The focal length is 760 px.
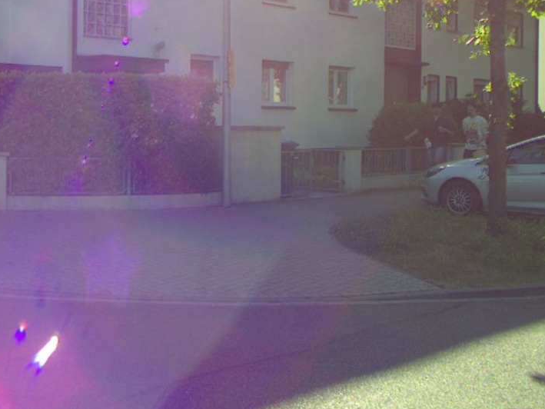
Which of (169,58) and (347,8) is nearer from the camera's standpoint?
(169,58)

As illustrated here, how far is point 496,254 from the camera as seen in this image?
9.33m

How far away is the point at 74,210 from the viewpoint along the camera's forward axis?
36.4 ft

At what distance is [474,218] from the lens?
1221cm

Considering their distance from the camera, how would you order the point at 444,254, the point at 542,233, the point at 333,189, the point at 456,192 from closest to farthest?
the point at 444,254 < the point at 542,233 < the point at 456,192 < the point at 333,189

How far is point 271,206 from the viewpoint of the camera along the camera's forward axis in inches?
499

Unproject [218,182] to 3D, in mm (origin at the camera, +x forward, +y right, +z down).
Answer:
(13326, -933, -352)

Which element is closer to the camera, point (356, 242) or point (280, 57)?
point (356, 242)

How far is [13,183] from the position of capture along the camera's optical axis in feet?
37.1

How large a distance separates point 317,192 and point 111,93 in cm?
496

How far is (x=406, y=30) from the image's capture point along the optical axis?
2747 centimetres

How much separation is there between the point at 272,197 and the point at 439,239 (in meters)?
4.38

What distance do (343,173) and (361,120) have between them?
9.44 meters

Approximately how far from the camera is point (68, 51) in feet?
53.0

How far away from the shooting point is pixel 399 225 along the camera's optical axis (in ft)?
35.9

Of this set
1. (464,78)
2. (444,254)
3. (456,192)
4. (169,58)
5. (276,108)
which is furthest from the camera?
(464,78)

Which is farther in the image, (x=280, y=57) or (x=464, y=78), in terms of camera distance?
(x=464, y=78)

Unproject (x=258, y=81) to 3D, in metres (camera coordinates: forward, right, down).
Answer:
(21.22, -0.39, -3.25)

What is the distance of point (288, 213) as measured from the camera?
12043mm

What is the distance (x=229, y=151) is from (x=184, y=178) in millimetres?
865

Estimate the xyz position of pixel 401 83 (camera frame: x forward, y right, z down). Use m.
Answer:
(28.04, 4.35, -4.10)

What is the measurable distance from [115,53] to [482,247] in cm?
895

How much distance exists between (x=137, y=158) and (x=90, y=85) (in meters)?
1.37
